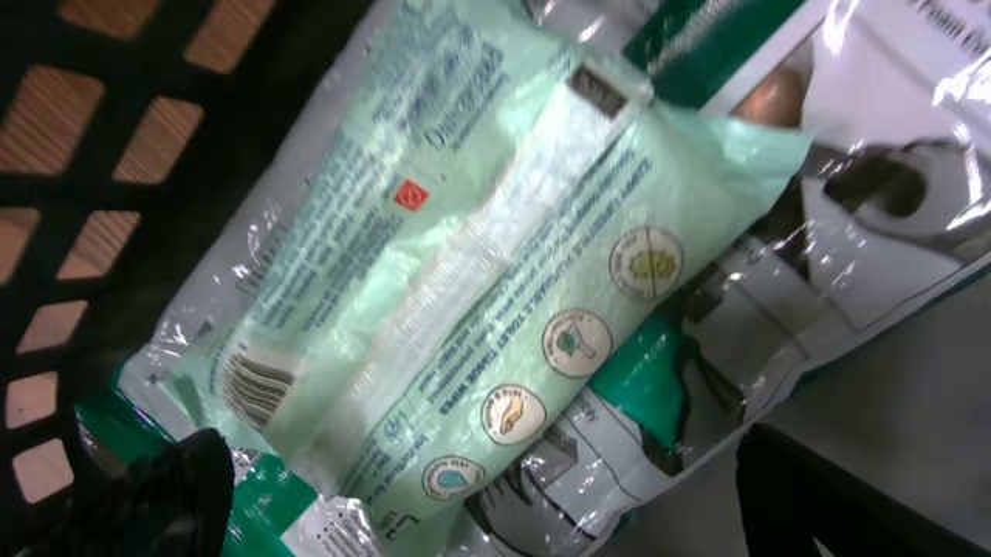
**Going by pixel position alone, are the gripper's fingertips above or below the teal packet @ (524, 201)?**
below

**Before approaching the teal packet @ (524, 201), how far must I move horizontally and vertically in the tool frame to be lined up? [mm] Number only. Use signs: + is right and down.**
(6, -45)

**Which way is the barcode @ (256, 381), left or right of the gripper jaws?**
left

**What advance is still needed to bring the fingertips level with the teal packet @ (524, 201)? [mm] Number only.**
17

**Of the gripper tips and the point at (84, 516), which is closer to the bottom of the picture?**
the point at (84, 516)

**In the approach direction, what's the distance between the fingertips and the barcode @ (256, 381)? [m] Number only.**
0.018

